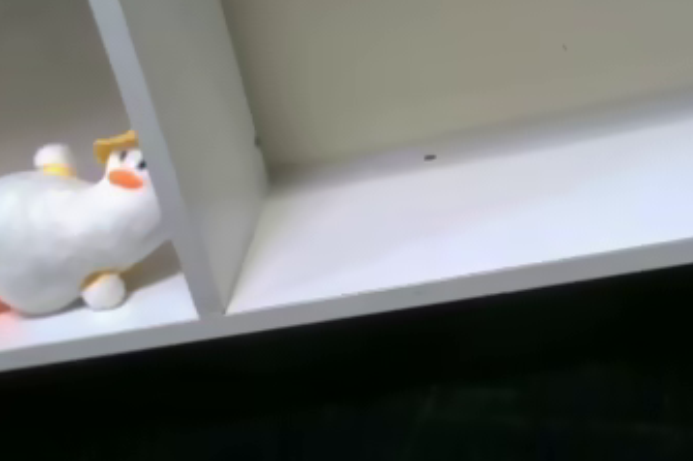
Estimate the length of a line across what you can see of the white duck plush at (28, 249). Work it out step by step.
True size ≈ 7.4 cm
Edges: (15, 174), (39, 312)
Size in the image = √((39 - 15)² + (312 - 174)²) = 140 px
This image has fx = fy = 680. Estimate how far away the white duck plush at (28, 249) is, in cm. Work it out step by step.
Depth = focal length × true size / size in the image = 680 × 7.4 / 140 = 35.9 cm
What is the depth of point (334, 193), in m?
0.43
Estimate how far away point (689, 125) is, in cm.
39.7
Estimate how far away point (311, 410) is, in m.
0.38
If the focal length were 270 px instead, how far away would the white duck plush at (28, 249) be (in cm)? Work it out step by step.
Depth = focal length × true size / size in the image = 270 × 7.4 / 140 = 14.3 cm
